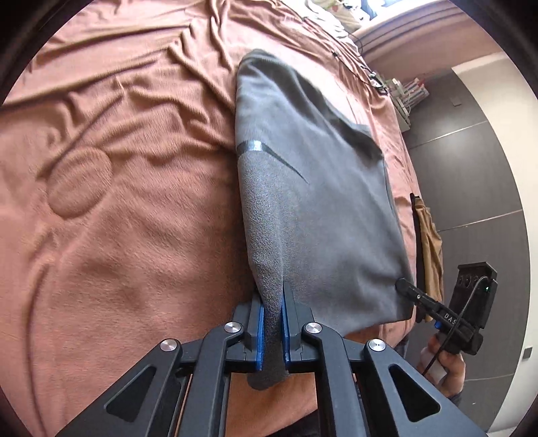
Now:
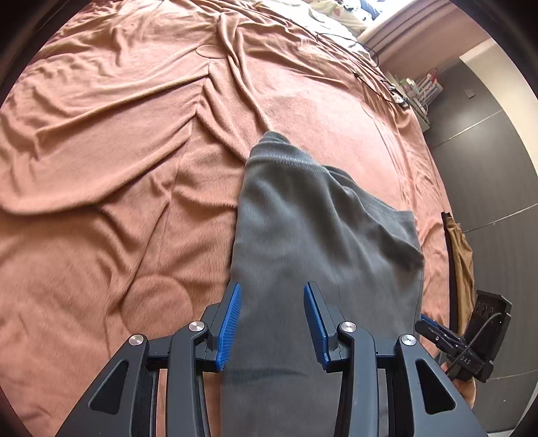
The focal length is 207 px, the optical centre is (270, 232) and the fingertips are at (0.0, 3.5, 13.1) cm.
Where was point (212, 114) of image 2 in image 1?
[181, 49]
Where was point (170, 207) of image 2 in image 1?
[122, 99]
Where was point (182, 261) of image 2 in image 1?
[115, 136]
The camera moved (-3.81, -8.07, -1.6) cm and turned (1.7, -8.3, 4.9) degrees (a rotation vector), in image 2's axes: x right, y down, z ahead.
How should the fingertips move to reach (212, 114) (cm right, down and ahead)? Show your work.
In image 1: (181, 49)
Lens distortion: too large to triangulate
Depth by eye ≈ 19.6 cm
Right of the camera ≈ -6.5 cm
Down from the camera ≈ -13.1 cm
From the fingertips = (right, down, depth) - fingertips = (-6.5, -13.1, 19.6) - (0.0, 3.5, 13.1) = (-6.5, -16.6, 6.5) cm
Between the fingers? no
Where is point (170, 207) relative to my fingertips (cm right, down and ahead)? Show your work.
In image 1: (122, 99)
Lens distortion: too large to triangulate
Depth by eye ≈ 15.2 cm
Right of the camera ≈ -8.0 cm
Down from the camera ≈ -2.0 cm
From the fingertips = (right, down, depth) - fingertips = (-8.0, -2.0, 15.2) - (0.0, 3.5, 13.1) = (-8.0, -5.5, 2.1) cm
Between the fingers? no
